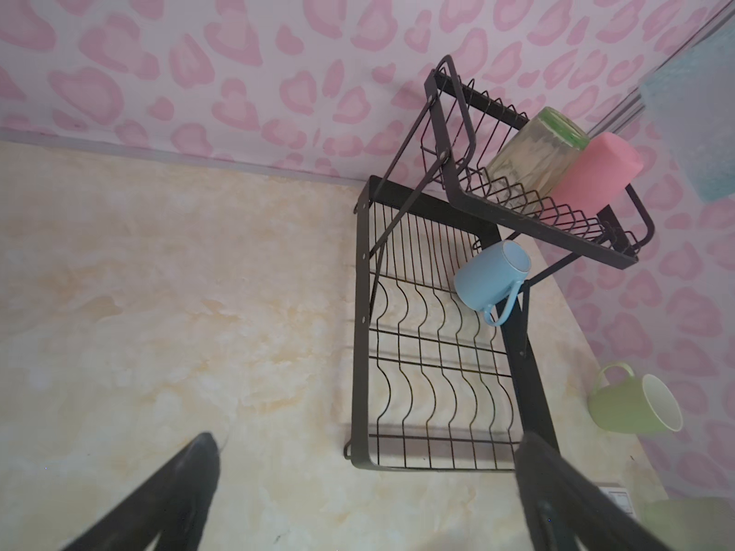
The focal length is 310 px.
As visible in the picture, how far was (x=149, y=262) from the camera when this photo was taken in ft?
1.25

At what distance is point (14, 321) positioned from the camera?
302 millimetres

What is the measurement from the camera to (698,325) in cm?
56.9

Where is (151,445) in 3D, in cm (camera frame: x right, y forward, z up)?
(-21.3, 30.2, -15.7)

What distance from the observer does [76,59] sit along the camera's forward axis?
1.187ft

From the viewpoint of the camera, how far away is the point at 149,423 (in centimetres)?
30.9

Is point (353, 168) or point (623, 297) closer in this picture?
point (353, 168)

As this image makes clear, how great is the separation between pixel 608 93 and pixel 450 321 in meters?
0.54

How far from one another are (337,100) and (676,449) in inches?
34.15

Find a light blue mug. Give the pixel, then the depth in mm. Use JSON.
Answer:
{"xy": [490, 277], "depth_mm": 485}

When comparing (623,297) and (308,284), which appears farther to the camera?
(623,297)

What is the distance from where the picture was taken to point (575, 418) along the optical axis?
1.814 ft

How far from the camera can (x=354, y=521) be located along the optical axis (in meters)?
0.34

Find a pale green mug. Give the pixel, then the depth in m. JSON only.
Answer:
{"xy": [631, 403], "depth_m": 0.507}

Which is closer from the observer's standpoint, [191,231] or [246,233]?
[191,231]

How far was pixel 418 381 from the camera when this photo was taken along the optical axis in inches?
17.17

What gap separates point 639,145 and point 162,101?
0.88 metres

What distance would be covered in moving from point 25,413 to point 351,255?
15.65 inches

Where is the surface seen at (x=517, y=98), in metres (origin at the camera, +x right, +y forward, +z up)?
(0.279, 0.573, 0.307)
